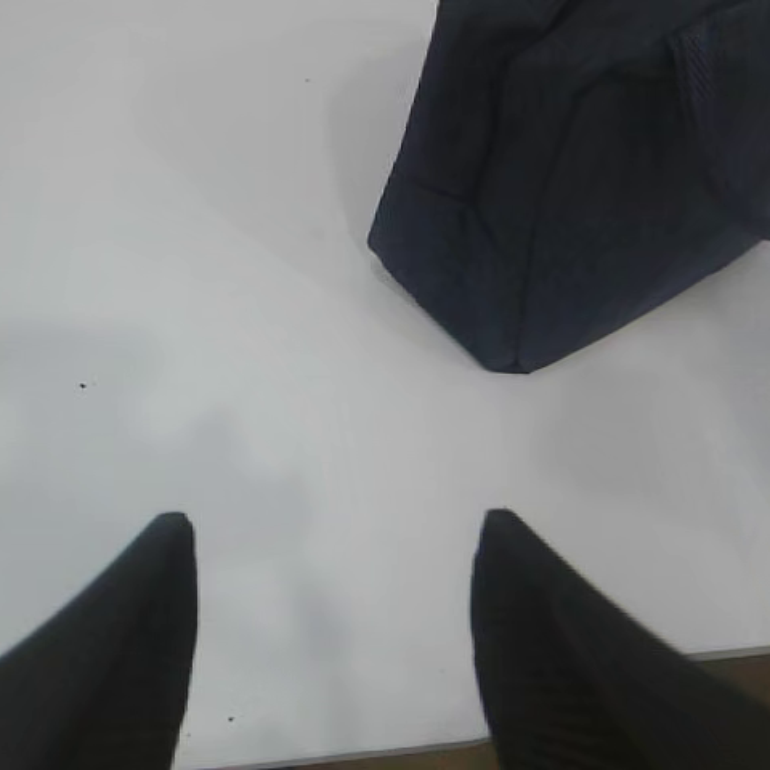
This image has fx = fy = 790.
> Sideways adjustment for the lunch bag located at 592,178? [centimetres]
11.3 cm to the right
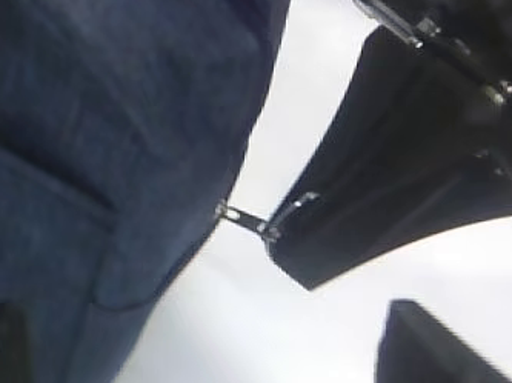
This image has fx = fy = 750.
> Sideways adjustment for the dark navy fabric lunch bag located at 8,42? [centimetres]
4.6 cm to the left
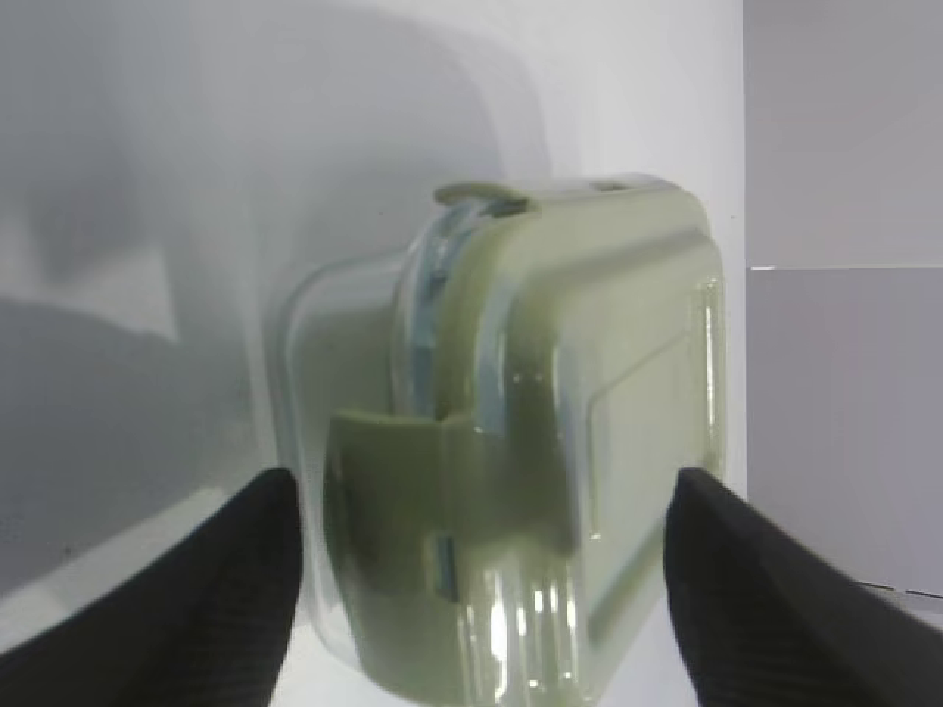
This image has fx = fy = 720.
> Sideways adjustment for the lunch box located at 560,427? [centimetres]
1.2 cm to the right
